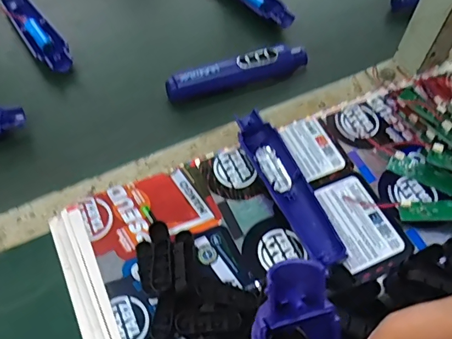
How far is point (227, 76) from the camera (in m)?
0.49
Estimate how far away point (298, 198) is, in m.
0.40
